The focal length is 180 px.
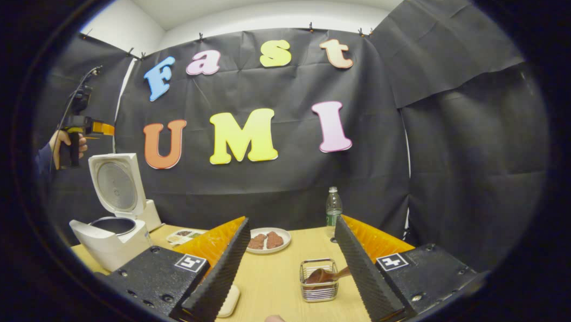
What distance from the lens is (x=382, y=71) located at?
0.847 m

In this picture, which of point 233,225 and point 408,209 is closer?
point 233,225

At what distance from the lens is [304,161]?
2.774 feet

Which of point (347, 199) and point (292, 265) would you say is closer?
point (292, 265)

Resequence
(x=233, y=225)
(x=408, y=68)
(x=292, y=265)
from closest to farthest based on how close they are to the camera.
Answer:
(x=233, y=225)
(x=292, y=265)
(x=408, y=68)

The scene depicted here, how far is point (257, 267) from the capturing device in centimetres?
44.1

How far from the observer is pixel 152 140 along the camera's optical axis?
739mm

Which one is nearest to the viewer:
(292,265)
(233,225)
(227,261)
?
(227,261)

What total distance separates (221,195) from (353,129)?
0.786 meters

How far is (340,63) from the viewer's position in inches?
34.56

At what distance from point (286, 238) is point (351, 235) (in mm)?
596

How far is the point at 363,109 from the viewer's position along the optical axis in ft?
2.797

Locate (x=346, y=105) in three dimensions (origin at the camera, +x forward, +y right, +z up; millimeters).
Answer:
(847, 329, 336)

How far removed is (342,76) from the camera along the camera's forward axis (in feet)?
2.853

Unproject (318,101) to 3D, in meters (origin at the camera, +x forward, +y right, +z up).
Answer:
(0.871, 0.178, 0.364)

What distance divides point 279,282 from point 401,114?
1.088 meters

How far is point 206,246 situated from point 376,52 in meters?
1.382

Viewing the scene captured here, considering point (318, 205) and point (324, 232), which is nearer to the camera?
point (324, 232)

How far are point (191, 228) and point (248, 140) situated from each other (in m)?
0.641

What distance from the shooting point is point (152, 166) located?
73.8 cm

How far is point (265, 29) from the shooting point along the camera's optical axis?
34.91 inches

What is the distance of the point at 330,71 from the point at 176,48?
1066 millimetres

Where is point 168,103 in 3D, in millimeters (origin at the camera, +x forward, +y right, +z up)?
(759, -668, 355)
